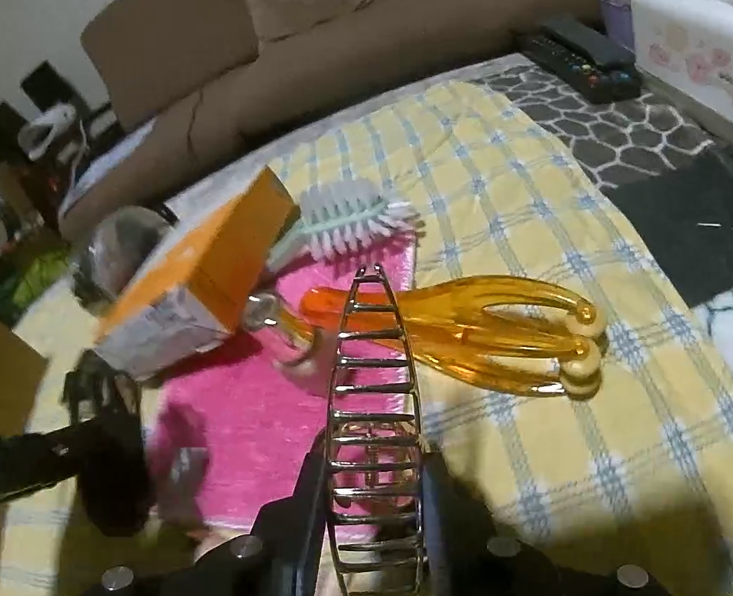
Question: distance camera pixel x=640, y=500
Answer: ~11.2 centimetres.

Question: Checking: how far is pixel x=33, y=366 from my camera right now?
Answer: ~34.4 centimetres.

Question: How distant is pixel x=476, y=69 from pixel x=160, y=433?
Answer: ~44.5 centimetres.

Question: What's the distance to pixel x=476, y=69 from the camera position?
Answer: ~41.1 centimetres.

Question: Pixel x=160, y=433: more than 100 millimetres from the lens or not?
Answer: Yep.

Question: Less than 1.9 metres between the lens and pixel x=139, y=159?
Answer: Yep.

